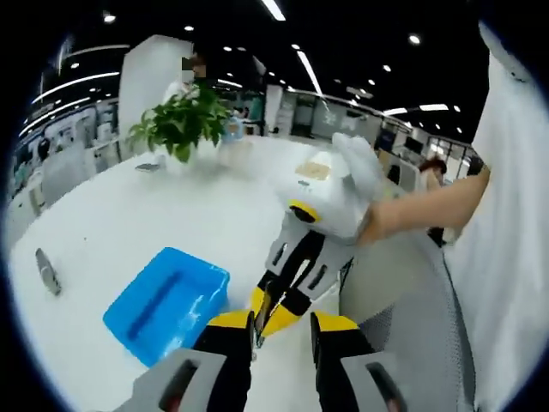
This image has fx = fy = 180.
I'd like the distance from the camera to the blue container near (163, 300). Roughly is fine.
around 21 centimeters
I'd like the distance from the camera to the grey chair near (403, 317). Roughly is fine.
around 20 centimeters
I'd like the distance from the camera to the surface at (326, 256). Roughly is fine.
around 16 centimeters
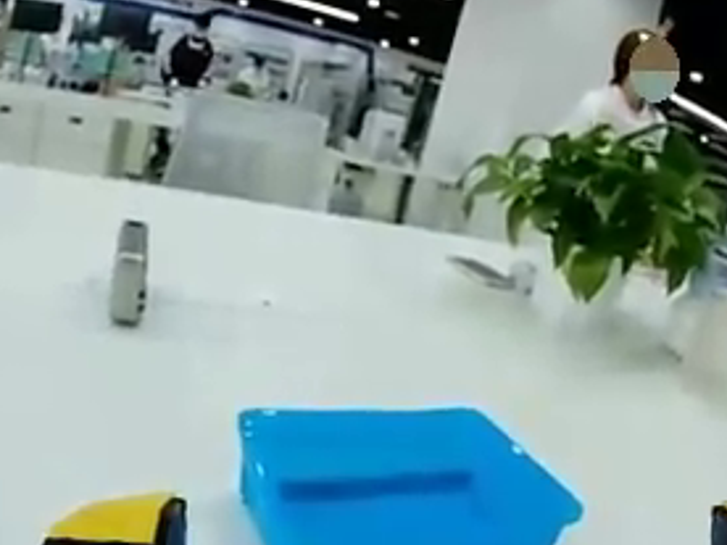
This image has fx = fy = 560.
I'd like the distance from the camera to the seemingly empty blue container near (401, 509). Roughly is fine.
around 33 centimeters
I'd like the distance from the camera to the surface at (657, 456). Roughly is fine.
around 45 centimeters
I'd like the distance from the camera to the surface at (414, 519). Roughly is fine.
around 32 centimeters
